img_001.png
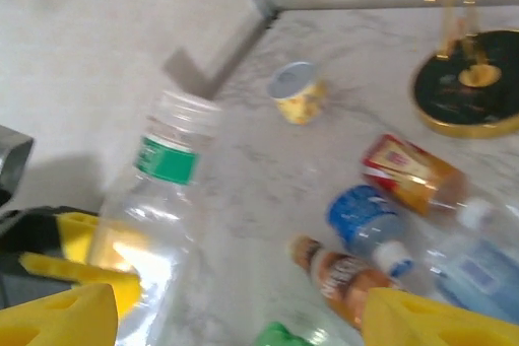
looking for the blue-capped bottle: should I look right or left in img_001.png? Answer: right
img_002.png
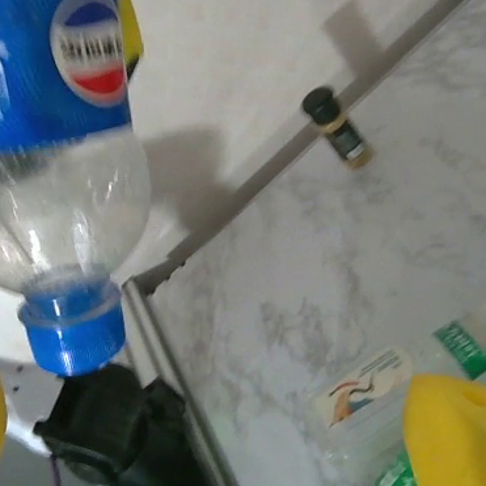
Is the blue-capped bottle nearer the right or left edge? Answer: left
